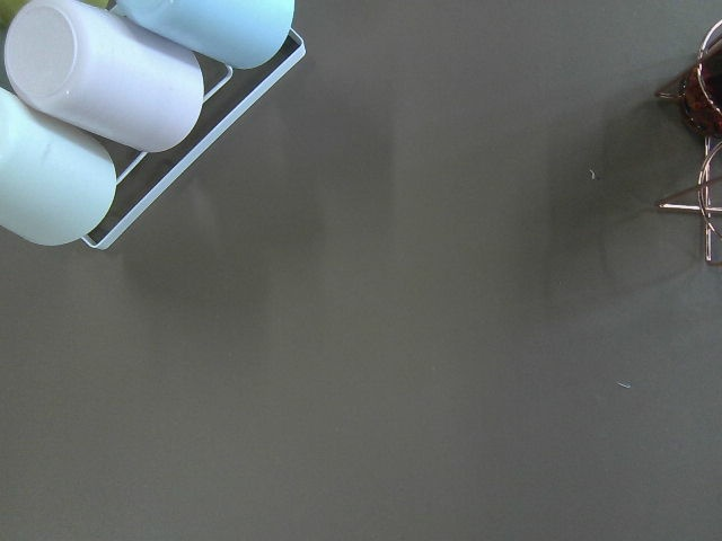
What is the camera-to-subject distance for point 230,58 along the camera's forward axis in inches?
12.58

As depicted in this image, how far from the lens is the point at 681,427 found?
39.6 cm

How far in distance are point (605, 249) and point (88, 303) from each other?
40.1 centimetres

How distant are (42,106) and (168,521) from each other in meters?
0.299

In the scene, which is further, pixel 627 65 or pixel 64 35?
pixel 627 65

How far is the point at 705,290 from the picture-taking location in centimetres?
40.4

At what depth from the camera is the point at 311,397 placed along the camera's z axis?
398mm

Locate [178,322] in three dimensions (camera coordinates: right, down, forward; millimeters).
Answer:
(-140, 38, 402)

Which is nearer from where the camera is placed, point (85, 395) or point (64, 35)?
point (64, 35)

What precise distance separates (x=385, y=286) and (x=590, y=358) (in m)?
0.166

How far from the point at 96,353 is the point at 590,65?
0.446 meters

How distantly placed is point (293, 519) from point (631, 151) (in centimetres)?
38.4

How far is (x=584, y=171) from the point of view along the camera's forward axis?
410 millimetres

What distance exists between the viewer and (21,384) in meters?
0.399

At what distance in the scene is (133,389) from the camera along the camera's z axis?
0.398m

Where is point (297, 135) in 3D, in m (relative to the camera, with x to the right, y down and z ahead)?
(-0.050, -0.108, 0.413)

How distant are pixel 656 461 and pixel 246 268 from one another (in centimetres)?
34.3

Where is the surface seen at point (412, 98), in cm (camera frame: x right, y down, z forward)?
(4.0, -13.8, 41.5)

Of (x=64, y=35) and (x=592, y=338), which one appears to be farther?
(x=592, y=338)

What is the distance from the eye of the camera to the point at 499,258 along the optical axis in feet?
1.330

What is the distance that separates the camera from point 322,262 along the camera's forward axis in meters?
0.405
